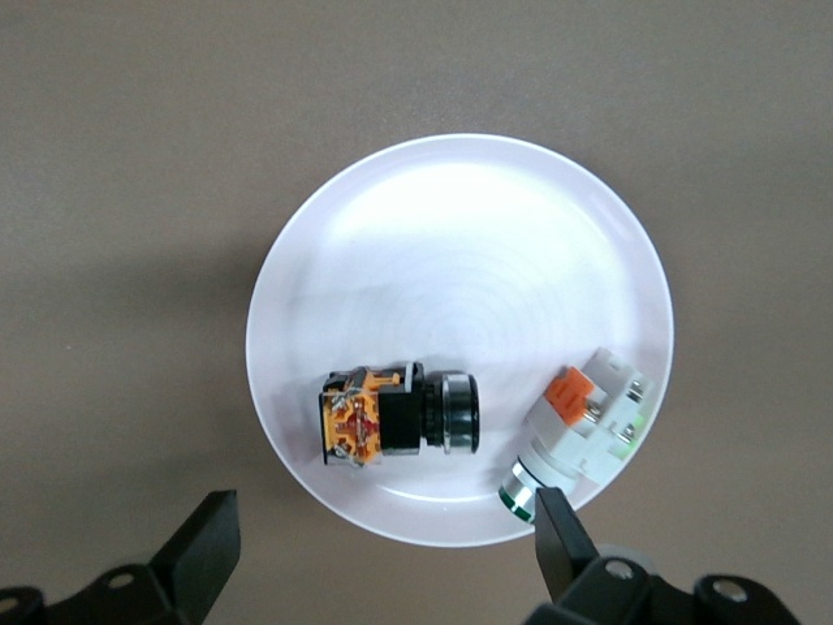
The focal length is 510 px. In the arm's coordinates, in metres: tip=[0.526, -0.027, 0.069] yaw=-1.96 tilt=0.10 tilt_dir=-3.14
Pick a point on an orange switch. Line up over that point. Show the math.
Orange switch: at (397, 414)
Spot straight below the gripper: (388, 434)
Offset right in the image ≈ 0.004 m
Offset up in the image ≈ 0.008 m
Image right, in the arm's axes = (cos(yaw), sin(yaw)) = (cos(-1.96), sin(-1.96)) = (-0.379, -0.925)
Image up, in the arm's axes = (-sin(yaw), cos(yaw)) = (0.925, -0.379)
Move = offset right × image right + offset up × image up = 0.004 × (-0.379, -0.925) + 0.008 × (0.925, -0.379) = (0.006, -0.007) m
Target = tip + move = (0.526, -0.027) + (0.006, -0.007) = (0.532, -0.034) m
Distance to move = √(0.006² + (-0.007)²) = 0.009 m
Already lined up (within 0.02 m)? 0.009 < 0.02, so yes
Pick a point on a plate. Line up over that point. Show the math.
Plate: at (454, 261)
Spot straight below the gripper: (388, 434)
Offset right in the image ≈ 0.030 m
Offset up in the image ≈ 0.069 m
Image right, in the arm's axes = (cos(yaw), sin(yaw)) = (cos(-1.96), sin(-1.96)) = (-0.379, -0.925)
Image up, in the arm's axes = (-sin(yaw), cos(yaw)) = (0.925, -0.379)
Move = offset right × image right + offset up × image up = 0.030 × (-0.379, -0.925) + 0.069 × (0.925, -0.379) = (0.052, -0.054) m
Target = tip + move = (0.526, -0.027) + (0.052, -0.054) = (0.578, -0.081) m
Distance to move = √(0.052² + (-0.054)²) = 0.075 m
Already lined up (within 0.02 m)? 0.075 ≥ 0.02, so no
